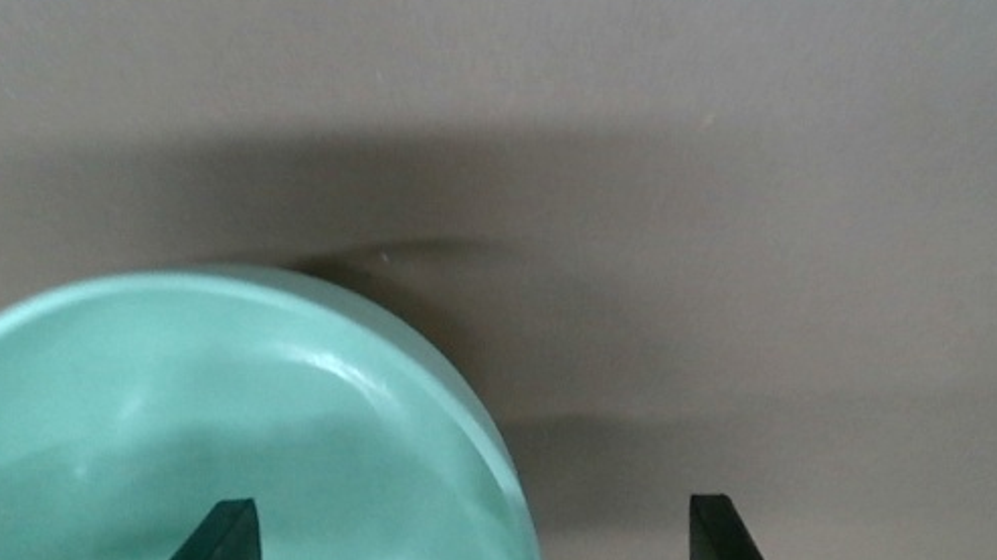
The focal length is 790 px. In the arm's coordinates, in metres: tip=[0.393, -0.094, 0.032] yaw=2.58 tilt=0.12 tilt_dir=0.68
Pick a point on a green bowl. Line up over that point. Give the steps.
Green bowl: at (180, 474)
Spot straight below the gripper: (480, 486)
Gap right in the image ≈ -0.073 m
Gap up in the image ≈ -0.004 m
Image right, in the arm's axes = (cos(yaw), sin(yaw)) = (cos(2.58), sin(2.58)) = (-0.846, 0.533)
Image up, in the arm's axes = (-sin(yaw), cos(yaw)) = (-0.533, -0.846)
Move = gap right × image right + gap up × image up = -0.073 × (-0.846, 0.533) + (-0.004) × (-0.533, -0.846) = (0.064, -0.036) m
Goal = tip + move = (0.393, -0.094) + (0.064, -0.036) = (0.457, -0.130) m
Distance to move = √(0.064² + (-0.036)²) = 0.073 m
Already lined up (within 0.02 m)? 0.073 ≥ 0.02, so no
